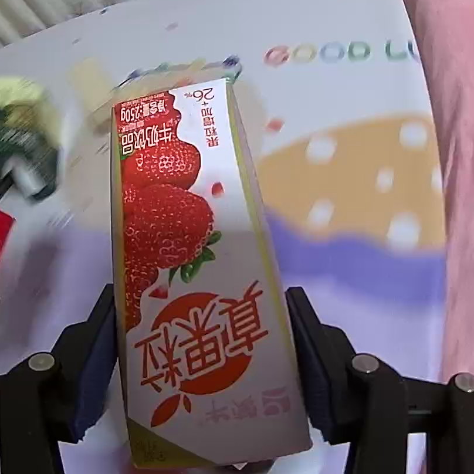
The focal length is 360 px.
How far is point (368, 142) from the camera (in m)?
0.202
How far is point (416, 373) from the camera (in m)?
0.134
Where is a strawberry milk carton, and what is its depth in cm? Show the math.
Position in the image: (198, 273)
Endpoints: (116, 291), (275, 264)
Apparent size = √((275 - 116)² + (291 - 264)²) = 161 px
Actual size ≈ 4.9 cm
Depth = focal length × actual size / apparent size = 360 × 4.9 / 161 = 11.0 cm
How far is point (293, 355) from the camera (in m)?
0.090
